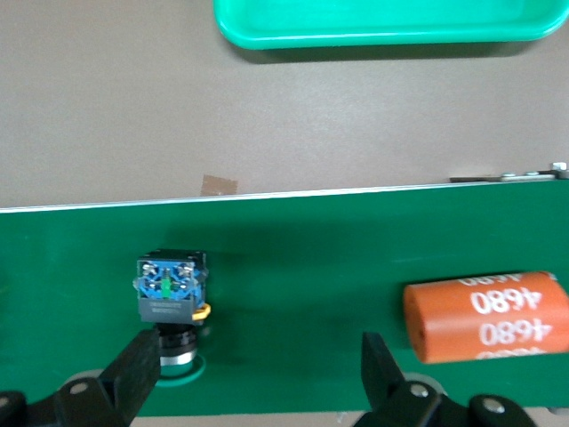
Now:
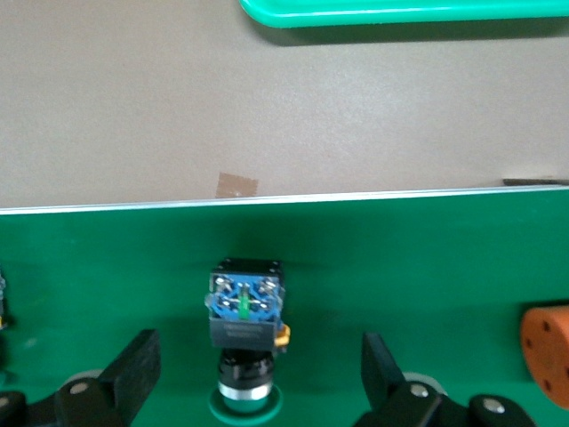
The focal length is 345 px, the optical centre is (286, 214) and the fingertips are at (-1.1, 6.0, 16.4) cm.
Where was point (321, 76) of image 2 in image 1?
[291, 90]
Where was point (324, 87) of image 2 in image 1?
[294, 99]
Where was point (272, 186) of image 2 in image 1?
[250, 186]
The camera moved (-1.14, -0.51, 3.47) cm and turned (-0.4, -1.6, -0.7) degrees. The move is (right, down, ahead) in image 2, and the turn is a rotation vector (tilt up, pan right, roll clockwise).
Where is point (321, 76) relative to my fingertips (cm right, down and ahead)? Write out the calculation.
In image 1: (291, 90)
Lens distortion: small
With the camera's turn undone = (291, 90) rotated by (0.4, 1.6, 0.7) degrees = (302, 87)
Disparity in x = 302 - 321 = -19 px
Pixels from centre = 302 - 286 = 16 px
Depth = (focal length * move right - pixels from centre * move ahead) / disparity = (345 * (-1.14) - 16 * 3.47) / (-19) = (-393.3 - 55.52) / (-19) = -448.82 / (-19) = 23.6 cm
Right of the camera = (x - centre x) * depth / focal length = (321 - 286) * 23.6 / 345 = 2.4 cm
Down from the camera = (y - centre y) * depth / focal length = (76 - 214) * 23.6 / 345 = -9.4 cm
Offset = (right, down, depth) - fingertips = (2.4, -9.4, 23.6) - (-1.1, 6.0, 16.4) = (3.5, -15.4, 7.2) cm
Would the fingertips close on that exact spot? no
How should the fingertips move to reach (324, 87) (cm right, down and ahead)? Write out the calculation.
In image 1: (294, 99)
Lens distortion: small
With the camera's turn undone = (294, 99) rotated by (0.4, 1.6, 0.7) degrees = (305, 96)
Disparity in x = 305 - 324 = -19 px
Pixels from centre = 305 - 286 = 19 px
Depth = (focal length * move right - pixels from centre * move ahead) / disparity = (345 * (-1.14) - 19 * 3.47) / (-19) = (-393.3 - 65.93) / (-19) = -459.23 / (-19) = 24.2 cm
Right of the camera = (x - centre x) * depth / focal length = (324 - 286) * 24.2 / 345 = 2.7 cm
Down from the camera = (y - centre y) * depth / focal length = (87 - 214) * 24.2 / 345 = -8.9 cm
Offset = (right, down, depth) - fingertips = (2.7, -8.9, 24.2) - (-1.1, 6.0, 16.4) = (3.8, -14.9, 7.8) cm
Would the fingertips close on that exact spot? no
